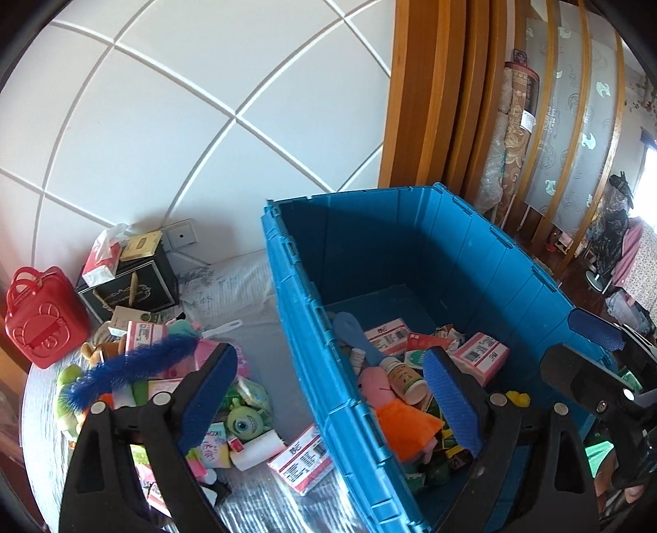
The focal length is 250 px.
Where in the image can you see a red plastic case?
[43,318]

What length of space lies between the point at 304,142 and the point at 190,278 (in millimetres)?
538

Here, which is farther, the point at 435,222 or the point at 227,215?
the point at 227,215

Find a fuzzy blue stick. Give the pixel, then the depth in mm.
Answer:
(132,365), 327 mm

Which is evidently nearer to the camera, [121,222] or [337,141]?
[121,222]

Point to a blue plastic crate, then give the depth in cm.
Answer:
(296, 312), 27.9 cm

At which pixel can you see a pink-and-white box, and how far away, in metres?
[302, 459], 0.337 metres

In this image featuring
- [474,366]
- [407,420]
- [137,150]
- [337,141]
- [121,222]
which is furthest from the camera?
[337,141]

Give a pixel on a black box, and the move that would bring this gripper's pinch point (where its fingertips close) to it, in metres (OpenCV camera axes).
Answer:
(132, 283), offset (-0.497, -0.021, 0.368)

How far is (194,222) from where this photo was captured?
2.116 feet

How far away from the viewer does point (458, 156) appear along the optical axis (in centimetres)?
73.5

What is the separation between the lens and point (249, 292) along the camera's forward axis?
67.8cm

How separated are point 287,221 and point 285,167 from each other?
29.6 cm

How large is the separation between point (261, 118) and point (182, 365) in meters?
0.61

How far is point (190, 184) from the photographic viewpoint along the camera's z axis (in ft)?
1.87

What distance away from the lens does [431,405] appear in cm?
39.1

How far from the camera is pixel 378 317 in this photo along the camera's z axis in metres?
0.63

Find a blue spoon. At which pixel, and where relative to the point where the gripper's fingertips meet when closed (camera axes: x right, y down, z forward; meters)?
[353, 334], offset (0.052, 0.080, 0.370)

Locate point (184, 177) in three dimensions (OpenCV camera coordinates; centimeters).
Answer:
(-37.8, -26.5, 55.0)

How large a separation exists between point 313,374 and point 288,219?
1.055 ft

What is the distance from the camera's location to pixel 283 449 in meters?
0.37

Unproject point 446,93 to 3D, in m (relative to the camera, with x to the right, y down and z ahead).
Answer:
(0.352, -0.548, 0.535)

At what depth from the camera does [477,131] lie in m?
0.72
